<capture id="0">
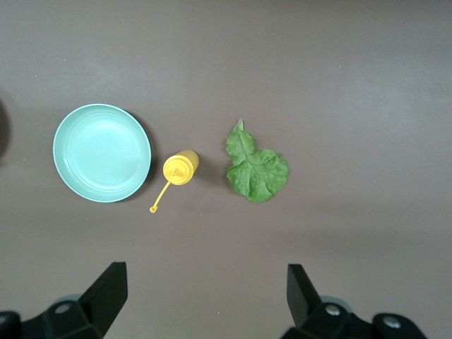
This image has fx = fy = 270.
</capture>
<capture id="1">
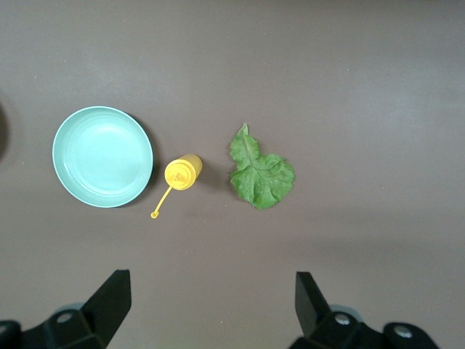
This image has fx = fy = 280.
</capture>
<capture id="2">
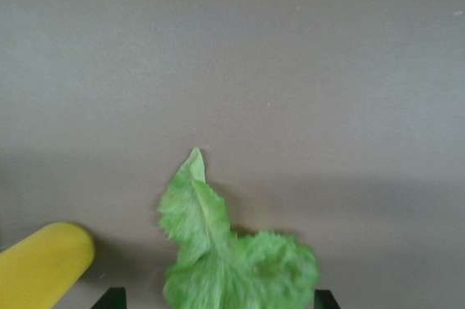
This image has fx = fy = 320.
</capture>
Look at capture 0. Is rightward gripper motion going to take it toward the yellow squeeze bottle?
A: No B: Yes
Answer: A
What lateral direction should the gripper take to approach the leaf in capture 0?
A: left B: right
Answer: B
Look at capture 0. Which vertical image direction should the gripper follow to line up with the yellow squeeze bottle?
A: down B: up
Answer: B
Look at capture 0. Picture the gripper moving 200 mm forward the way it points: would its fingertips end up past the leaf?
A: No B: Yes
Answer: A
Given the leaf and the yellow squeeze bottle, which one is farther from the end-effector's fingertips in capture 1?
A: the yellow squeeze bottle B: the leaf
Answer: B
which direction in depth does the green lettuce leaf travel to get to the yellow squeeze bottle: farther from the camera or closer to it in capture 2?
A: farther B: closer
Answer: B
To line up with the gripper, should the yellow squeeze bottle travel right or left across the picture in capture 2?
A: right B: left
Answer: A
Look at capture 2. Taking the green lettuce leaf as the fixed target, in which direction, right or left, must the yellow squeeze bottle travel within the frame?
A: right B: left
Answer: A
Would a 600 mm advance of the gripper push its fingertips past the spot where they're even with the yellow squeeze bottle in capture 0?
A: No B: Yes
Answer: B
